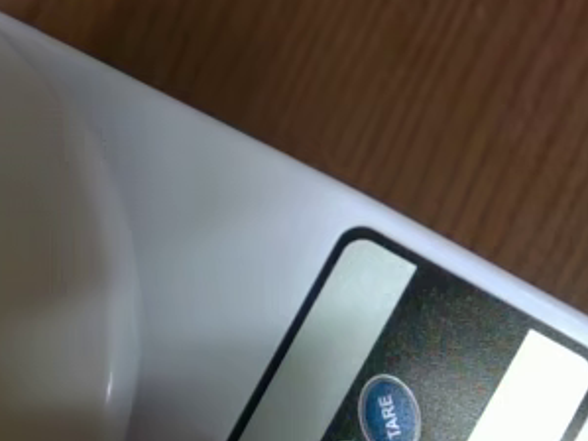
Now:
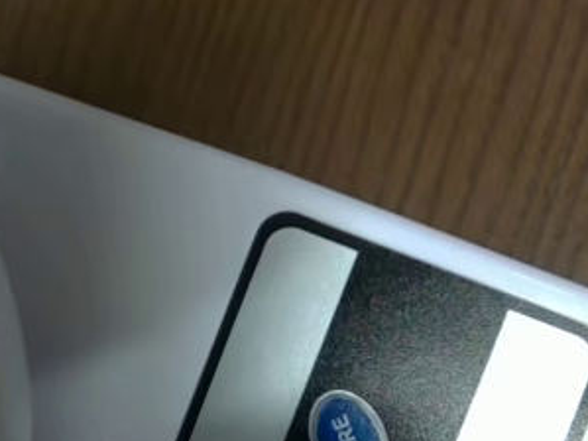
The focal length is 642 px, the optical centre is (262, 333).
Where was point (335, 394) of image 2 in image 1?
[383, 378]
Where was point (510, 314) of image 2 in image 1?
[531, 332]
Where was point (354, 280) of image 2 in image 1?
[411, 289]
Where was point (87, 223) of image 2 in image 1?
[199, 213]
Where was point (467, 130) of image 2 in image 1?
[512, 178]
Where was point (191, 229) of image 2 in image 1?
[284, 229]
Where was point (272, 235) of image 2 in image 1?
[349, 244]
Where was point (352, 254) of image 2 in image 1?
[412, 268]
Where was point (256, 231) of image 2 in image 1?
[337, 239]
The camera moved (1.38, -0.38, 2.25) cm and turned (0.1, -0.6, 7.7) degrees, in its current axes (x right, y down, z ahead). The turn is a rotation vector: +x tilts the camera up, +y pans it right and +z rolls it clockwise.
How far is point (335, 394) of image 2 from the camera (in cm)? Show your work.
Same point in image 1: (383, 378)
Lens distortion: small
With the camera's turn undone = (383, 378) rotated by (-0.1, 0.6, -7.7) degrees = (395, 362)
Shift in x = 395 − 335 = 60 px
Pixels from centre = 395 − 262 = 133 px
Depth = (focal length × move right − pixels from centre × move ahead) / shift = (642 × 1.38 − 133 × 2.25) / 60 = (885.96 − 299.25) / 60 = 586.71 / 60 = 9.8 cm
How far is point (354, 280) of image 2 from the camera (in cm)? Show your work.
Same point in image 1: (411, 289)
Lens distortion: small
With the camera's turn undone = (411, 289) rotated by (-0.1, 0.6, -7.7) degrees = (411, 270)
Shift in x = 411 − 354 = 57 px
Pixels from centre = 411 − 262 = 149 px
Depth = (focal length × move right − pixels from centre × move ahead) / shift = (642 × 1.38 − 149 × 2.25) / 57 = (885.96 − 335.25) / 57 = 550.71 / 57 = 9.7 cm
